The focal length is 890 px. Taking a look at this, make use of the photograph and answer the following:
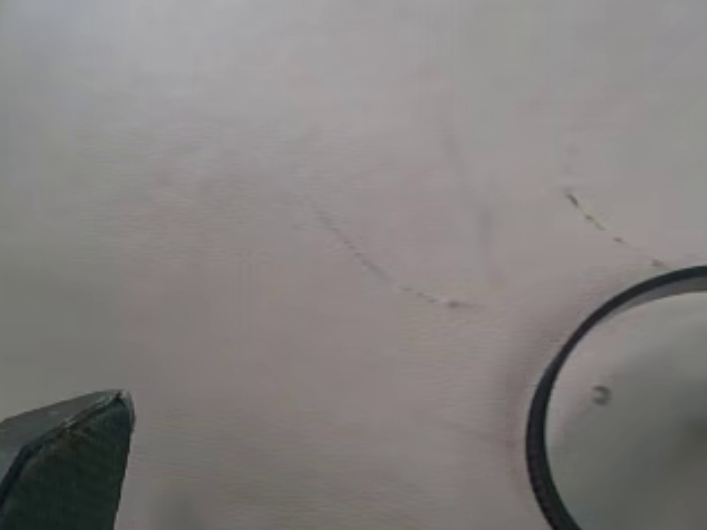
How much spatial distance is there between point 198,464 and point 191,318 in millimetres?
20

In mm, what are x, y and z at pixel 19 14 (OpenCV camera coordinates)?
(-52, -39, 143)

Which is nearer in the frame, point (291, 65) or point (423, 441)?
point (423, 441)

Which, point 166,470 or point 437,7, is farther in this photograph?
point 437,7

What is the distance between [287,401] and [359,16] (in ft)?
0.202

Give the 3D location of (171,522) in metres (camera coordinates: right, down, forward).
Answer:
(-0.022, 0.032, 0.105)

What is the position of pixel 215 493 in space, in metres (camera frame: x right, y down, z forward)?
(-0.017, 0.028, 0.107)

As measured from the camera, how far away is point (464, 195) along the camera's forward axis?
0.405 feet

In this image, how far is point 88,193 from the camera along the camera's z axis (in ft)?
0.417

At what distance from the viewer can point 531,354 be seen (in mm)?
112

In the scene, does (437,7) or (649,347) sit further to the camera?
(437,7)

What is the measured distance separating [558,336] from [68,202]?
7.0 centimetres

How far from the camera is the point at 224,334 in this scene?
0.116 m

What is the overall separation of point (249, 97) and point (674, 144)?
0.061 metres

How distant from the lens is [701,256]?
0.116 m

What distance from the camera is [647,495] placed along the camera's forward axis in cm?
10.3

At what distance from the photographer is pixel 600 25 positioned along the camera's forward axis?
135mm

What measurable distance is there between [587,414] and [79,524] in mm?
61

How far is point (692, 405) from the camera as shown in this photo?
0.107 meters

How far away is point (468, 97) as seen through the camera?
0.131 m

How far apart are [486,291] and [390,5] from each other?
0.050 m
